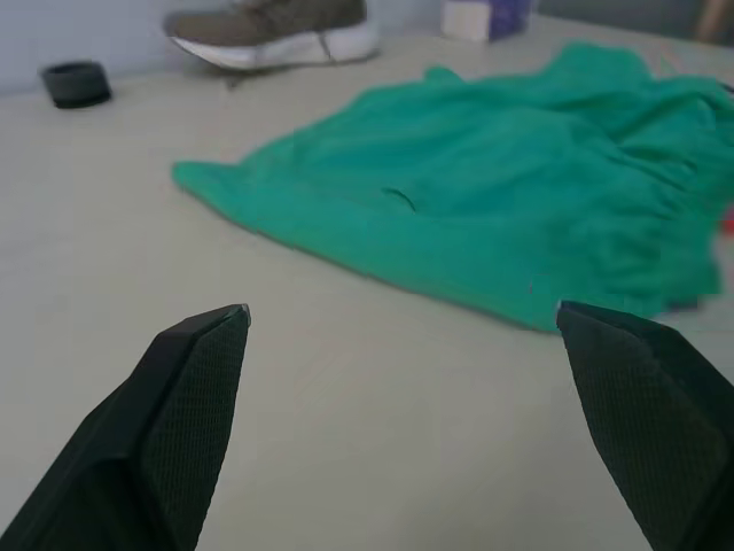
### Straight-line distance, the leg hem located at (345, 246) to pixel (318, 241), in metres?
about 0.019 metres

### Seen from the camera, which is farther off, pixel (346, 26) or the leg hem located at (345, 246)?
pixel (346, 26)

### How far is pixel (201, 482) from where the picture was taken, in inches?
about 2.9 inches

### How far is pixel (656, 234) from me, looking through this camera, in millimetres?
about 249 millimetres

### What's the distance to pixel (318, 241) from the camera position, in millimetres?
about 267 millimetres

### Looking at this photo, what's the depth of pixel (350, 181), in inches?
about 12.5 inches

